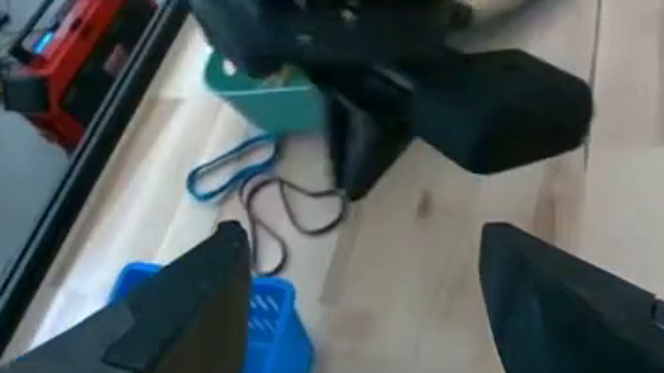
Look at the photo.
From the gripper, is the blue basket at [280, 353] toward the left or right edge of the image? left
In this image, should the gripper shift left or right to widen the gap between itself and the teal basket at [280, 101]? right
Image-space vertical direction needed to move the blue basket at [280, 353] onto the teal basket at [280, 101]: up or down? up
